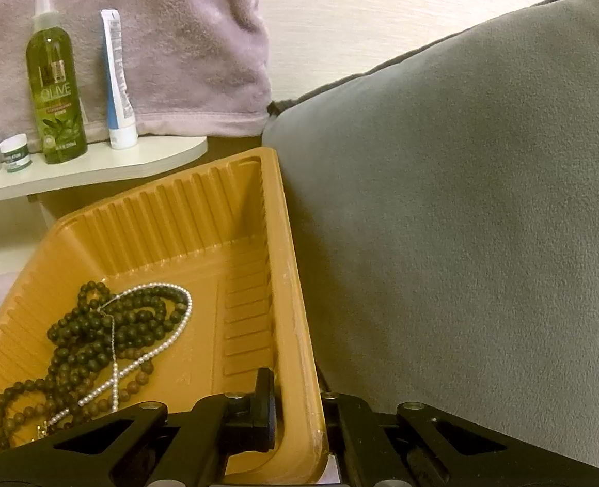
Operator: I'm trying to tell which is farther from the camera, the spot at pixel (x=471, y=432) or the spot at pixel (x=73, y=153).
Robot: spot at pixel (x=73, y=153)
Operator: Could you check if the spot at pixel (x=62, y=251) is closer to the camera than 460 millimetres? Answer yes or no.
Robot: Yes.
Operator: The spot at pixel (x=152, y=221) is it farther from camera than the spot at pixel (x=491, y=399)? Answer yes or no.
Robot: Yes.
Operator: The spot at pixel (x=62, y=251) is how far from the spot at pixel (x=506, y=302), in millimetres? Number only.
Robot: 313
Operator: Find out if the spot at pixel (x=462, y=303) is farther than 74 millimetres from the camera
Answer yes or no.
Robot: Yes.
